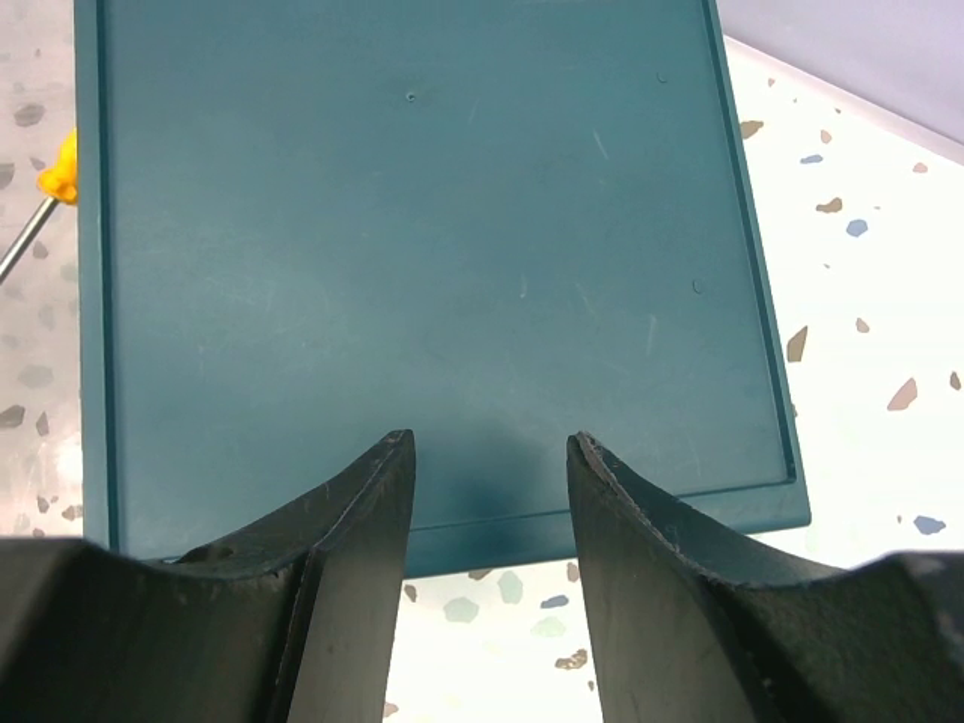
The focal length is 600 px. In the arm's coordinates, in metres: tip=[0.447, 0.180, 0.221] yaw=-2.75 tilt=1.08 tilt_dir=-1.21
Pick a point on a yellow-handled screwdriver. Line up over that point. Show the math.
Yellow-handled screwdriver: at (57, 181)
Where the gripper would land: (482, 452)
Offset right in the picture ~ -0.186 m
Offset up in the picture ~ 0.121 m
Picture right, in the arm's axes = (cos(yaw), sin(yaw)) = (cos(-2.75), sin(-2.75)) = (-0.924, -0.382)
Picture up, in the arm's axes = (-sin(yaw), cos(yaw)) = (0.382, -0.924)
Move = offset right * picture right + offset up * picture up = -0.186 * (-0.924, -0.382) + 0.121 * (0.382, -0.924) = (0.218, -0.041) m
Target = tip + move = (0.447, 0.180) + (0.218, -0.041) = (0.665, 0.139) m
Length of the move = sqrt(0.218**2 + (-0.041)**2) = 0.222 m
Lined up before the move (within 0.02 m)? 0.222 >= 0.02, so no
